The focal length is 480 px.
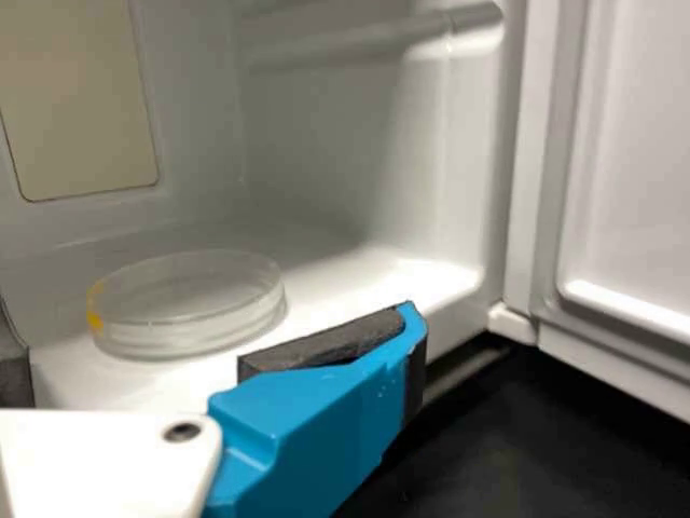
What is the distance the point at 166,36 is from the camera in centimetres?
40.1

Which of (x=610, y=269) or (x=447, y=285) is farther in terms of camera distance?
(x=447, y=285)

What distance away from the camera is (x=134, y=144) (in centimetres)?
40.5

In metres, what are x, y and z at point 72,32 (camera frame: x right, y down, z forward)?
(-0.201, -0.167, 0.365)

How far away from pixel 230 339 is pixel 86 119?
0.868ft

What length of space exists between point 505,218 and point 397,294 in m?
0.070

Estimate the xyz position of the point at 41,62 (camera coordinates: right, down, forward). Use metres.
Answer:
(-0.220, -0.142, 0.357)

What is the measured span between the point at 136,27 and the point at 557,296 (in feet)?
1.207

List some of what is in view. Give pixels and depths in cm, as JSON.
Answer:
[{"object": "dish", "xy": [183, 297], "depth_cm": 26.3}]

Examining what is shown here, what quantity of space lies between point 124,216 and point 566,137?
0.347 m

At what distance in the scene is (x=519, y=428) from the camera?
0.254m

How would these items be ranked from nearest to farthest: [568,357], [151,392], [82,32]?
1. [151,392]
2. [568,357]
3. [82,32]

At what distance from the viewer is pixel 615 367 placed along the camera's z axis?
8.81 inches

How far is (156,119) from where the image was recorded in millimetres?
413

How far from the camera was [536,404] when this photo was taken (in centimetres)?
27.1

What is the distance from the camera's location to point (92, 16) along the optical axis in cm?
37.0

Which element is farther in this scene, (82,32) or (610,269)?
(82,32)

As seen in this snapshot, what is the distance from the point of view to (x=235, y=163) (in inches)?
18.13
